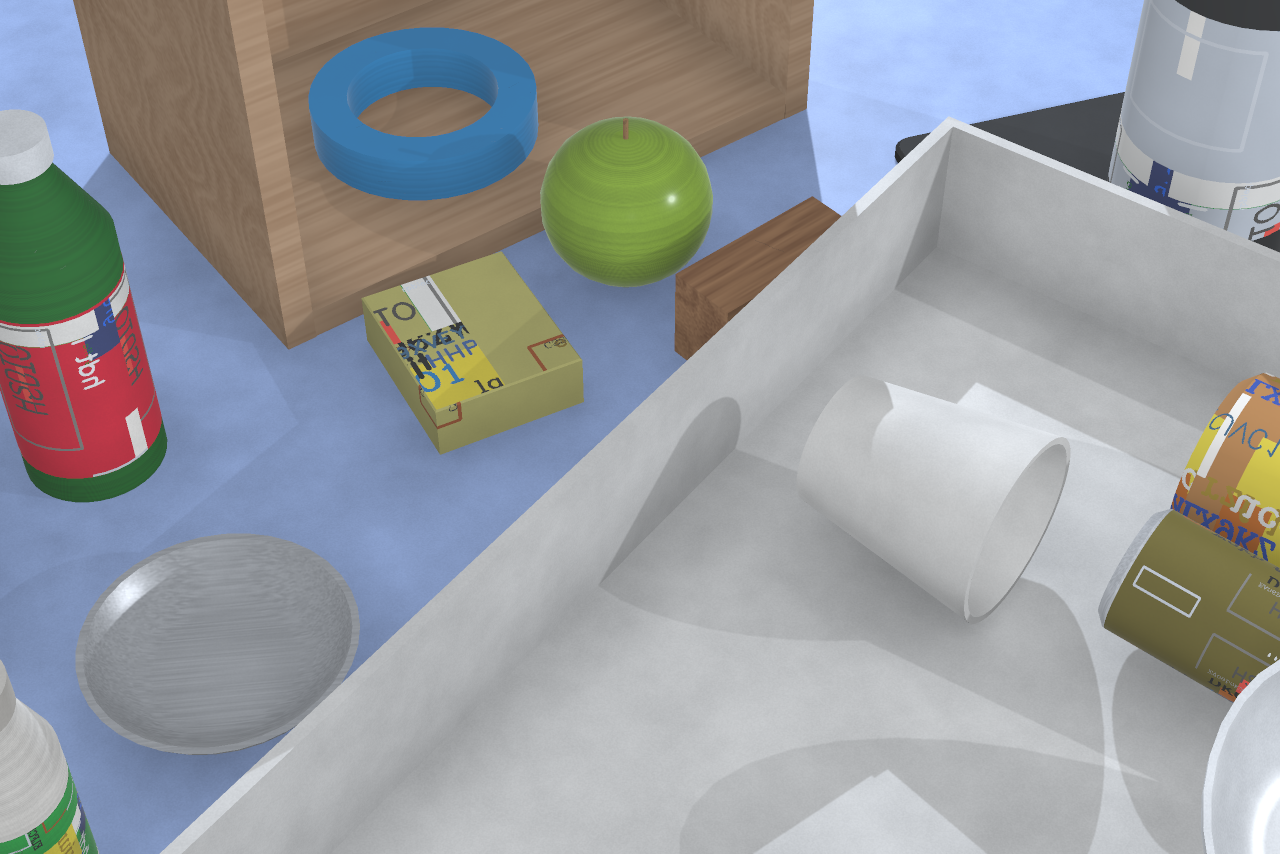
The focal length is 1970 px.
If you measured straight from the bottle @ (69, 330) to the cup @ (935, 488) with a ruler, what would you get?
13.6 inches
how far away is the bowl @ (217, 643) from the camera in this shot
31.0 inches
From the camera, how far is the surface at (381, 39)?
40.3 inches
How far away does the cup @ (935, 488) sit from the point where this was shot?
29.6 inches
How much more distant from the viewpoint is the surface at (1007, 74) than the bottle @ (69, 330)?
11.3 inches
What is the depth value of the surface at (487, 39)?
40.3 inches
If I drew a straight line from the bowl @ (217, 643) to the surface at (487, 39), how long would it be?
15.1 inches
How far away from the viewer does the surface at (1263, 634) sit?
28.4 inches
